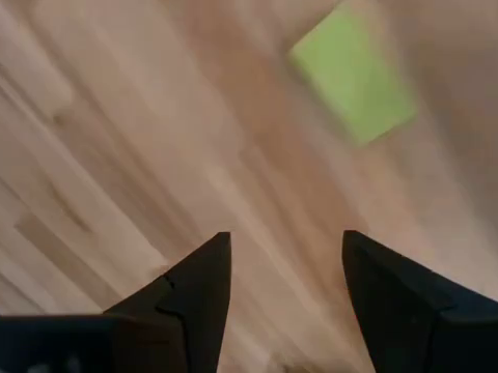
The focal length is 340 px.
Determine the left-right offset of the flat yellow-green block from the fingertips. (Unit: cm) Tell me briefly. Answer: Just about 3.5 cm right.
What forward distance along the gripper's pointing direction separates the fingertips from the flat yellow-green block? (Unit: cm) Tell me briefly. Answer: Roughly 7.3 cm.
